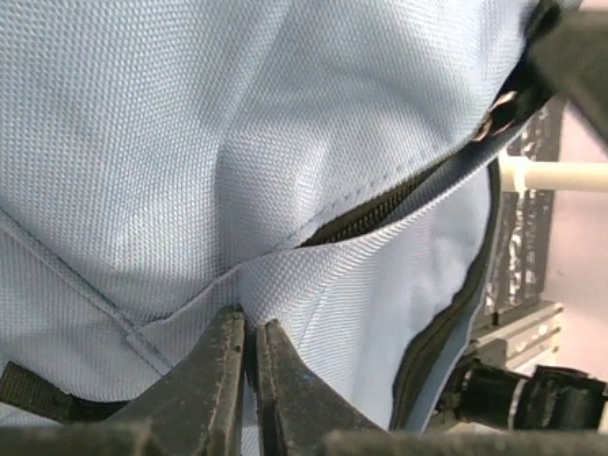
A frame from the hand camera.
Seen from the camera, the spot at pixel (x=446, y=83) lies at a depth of 134 mm.
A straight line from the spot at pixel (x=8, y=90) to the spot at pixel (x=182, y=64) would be 33 mm long.
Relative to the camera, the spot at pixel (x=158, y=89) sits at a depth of 115 mm.
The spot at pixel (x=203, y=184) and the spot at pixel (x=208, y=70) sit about 27 mm from each other.
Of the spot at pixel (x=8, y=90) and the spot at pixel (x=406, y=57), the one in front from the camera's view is the spot at pixel (x=8, y=90).
